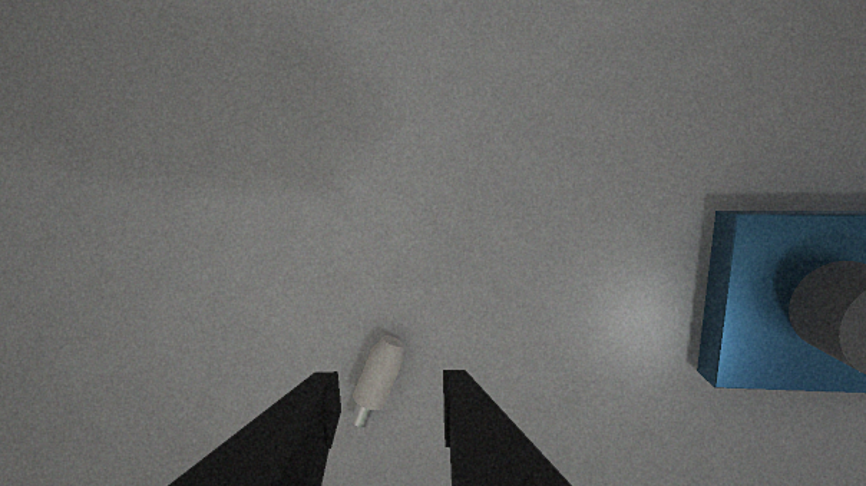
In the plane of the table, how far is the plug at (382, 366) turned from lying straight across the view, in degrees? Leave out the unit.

67

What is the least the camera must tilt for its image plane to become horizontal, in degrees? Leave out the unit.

10

